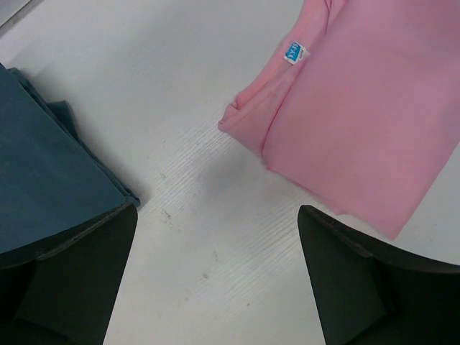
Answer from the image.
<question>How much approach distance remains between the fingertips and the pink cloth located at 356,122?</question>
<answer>5.8 inches</answer>
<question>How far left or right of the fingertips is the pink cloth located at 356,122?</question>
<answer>right 5.5 inches</answer>
